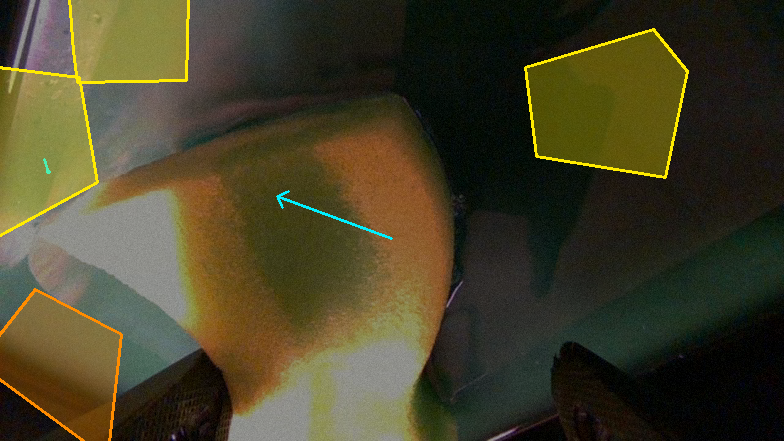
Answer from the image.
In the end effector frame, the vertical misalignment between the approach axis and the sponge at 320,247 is 34mm up.
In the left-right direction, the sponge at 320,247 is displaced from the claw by 13mm left.
